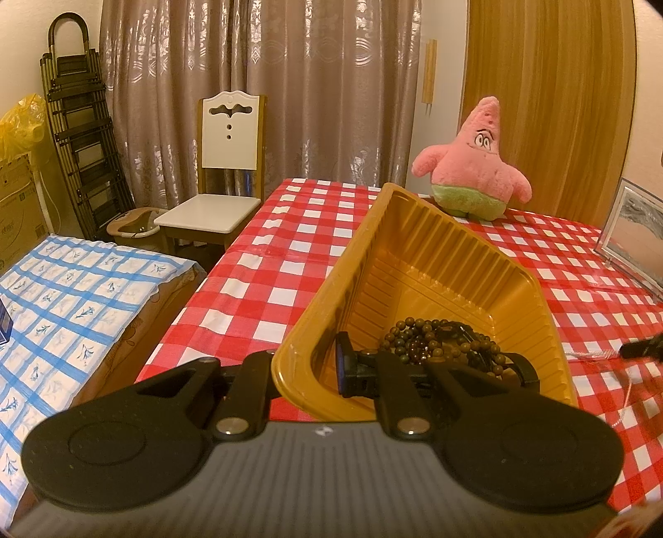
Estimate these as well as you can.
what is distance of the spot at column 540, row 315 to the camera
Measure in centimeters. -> 24.2 centimeters
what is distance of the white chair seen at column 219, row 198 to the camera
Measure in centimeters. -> 146.5 centimeters
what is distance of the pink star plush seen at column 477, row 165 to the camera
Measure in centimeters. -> 47.3 centimeters
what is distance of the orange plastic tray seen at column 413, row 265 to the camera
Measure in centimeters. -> 32.3 centimeters
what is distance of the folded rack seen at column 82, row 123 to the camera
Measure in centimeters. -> 131.5 centimeters
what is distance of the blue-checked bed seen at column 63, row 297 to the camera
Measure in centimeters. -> 65.8 centimeters
